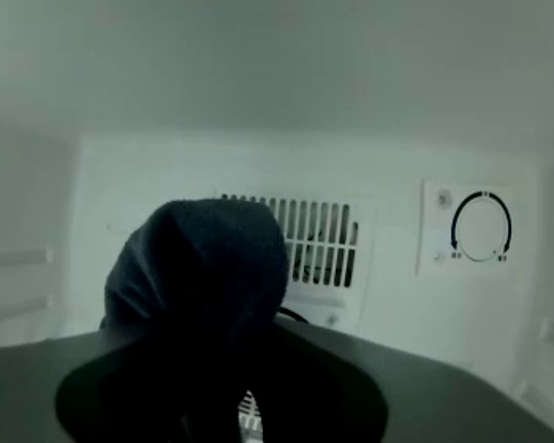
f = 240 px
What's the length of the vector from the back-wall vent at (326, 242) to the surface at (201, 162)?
around 8.9 centimetres
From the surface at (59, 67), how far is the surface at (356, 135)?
around 14.5 centimetres
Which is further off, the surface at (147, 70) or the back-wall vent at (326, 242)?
the back-wall vent at (326, 242)
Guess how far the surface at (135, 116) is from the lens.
around 11.6 centimetres
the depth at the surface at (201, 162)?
around 14.0 centimetres
